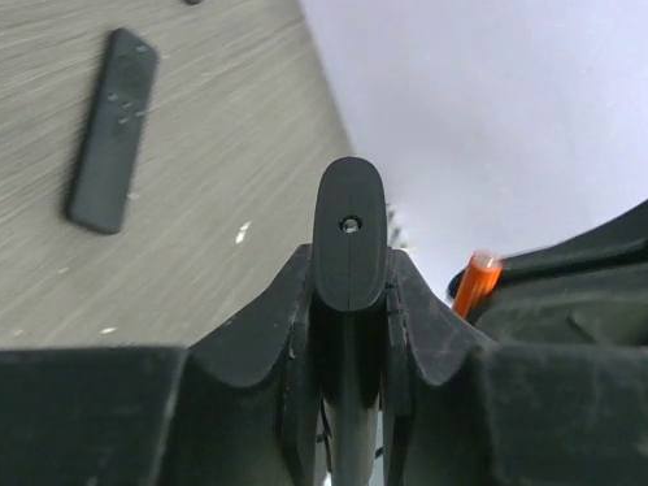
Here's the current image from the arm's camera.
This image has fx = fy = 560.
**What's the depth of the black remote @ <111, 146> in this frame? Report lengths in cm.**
Looks like 38.0 cm.

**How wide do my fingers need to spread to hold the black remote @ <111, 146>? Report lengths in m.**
Probably around 0.037 m.

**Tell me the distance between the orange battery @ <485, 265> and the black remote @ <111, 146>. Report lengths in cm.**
My estimate is 29.1 cm.

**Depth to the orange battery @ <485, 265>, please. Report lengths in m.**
Maybe 0.184 m.

